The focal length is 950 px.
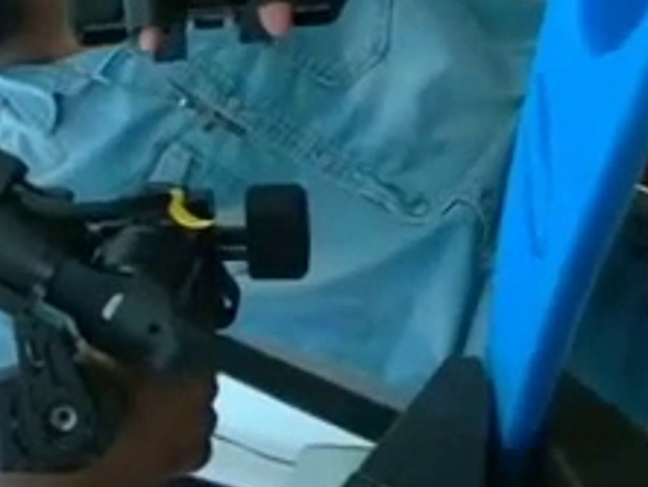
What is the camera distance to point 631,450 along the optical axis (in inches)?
3.06

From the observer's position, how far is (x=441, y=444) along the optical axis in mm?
80

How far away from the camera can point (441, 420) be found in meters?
0.086

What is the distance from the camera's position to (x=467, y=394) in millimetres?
92

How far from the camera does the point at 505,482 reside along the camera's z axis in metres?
0.086

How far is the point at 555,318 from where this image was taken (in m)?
0.076

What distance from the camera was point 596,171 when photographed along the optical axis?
0.222 ft
